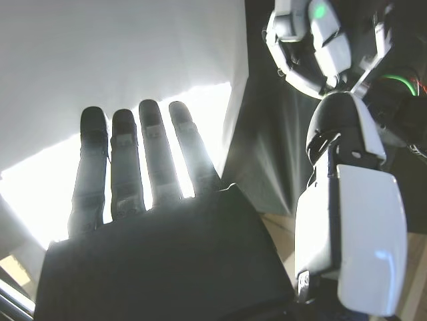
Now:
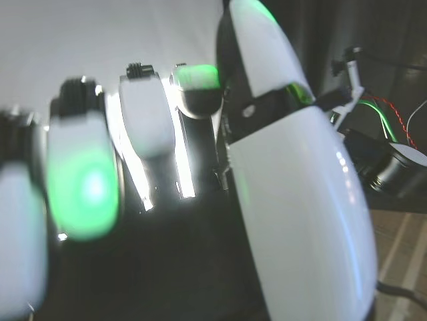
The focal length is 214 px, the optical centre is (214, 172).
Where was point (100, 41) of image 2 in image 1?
[119, 56]
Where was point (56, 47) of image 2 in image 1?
[71, 61]
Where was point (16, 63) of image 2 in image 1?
[26, 79]
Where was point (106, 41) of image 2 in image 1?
[125, 55]
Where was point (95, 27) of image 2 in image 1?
[114, 41]
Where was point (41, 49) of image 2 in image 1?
[54, 63]
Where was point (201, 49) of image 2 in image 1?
[223, 65]
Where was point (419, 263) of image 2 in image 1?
[422, 281]
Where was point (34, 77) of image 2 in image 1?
[45, 94]
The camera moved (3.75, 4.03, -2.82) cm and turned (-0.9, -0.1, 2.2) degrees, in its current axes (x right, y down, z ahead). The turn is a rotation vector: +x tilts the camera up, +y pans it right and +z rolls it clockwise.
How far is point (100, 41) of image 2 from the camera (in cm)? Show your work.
Match in image 1: (119, 56)
Lens distortion: too large to triangulate
Depth by eye: about 32.5 cm
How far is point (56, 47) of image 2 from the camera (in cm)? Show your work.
Match in image 1: (71, 61)
Lens distortion: too large to triangulate
Depth by eye: about 29.0 cm
